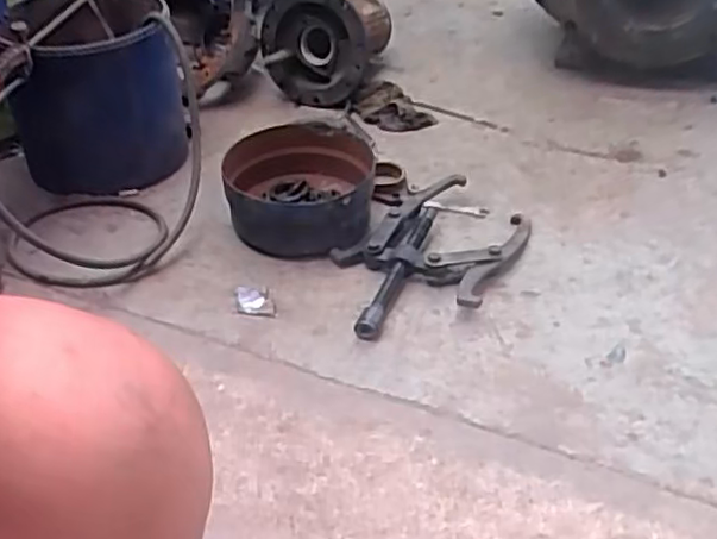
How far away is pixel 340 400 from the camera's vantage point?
107.0cm

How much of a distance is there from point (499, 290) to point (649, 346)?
0.23 m

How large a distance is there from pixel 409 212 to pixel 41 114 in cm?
75.0

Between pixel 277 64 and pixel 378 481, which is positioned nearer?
pixel 378 481

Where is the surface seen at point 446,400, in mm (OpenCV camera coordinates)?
(118, 177, 1066)

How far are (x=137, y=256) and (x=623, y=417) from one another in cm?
81.7

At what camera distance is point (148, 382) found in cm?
34.4

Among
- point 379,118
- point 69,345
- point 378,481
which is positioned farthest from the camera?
point 379,118

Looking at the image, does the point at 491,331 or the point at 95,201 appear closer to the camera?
the point at 491,331

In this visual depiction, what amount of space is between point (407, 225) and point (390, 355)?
281 millimetres

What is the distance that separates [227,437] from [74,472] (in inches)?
29.36

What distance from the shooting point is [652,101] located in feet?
5.54

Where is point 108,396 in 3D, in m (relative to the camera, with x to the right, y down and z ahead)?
(-0.103, 0.052, 0.318)

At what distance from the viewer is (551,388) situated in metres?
1.09

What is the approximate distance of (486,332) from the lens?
3.887 ft

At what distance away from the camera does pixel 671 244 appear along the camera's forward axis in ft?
4.39

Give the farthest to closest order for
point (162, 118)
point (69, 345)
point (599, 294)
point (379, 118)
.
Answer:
point (379, 118) > point (162, 118) > point (599, 294) > point (69, 345)

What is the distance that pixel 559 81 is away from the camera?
5.787 feet

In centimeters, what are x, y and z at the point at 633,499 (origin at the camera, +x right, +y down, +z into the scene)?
(32.8, 27.5, 95.2)

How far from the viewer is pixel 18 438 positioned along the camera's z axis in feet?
0.95

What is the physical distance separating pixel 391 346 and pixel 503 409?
0.19 m

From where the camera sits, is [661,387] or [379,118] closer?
[661,387]

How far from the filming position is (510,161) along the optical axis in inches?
60.59
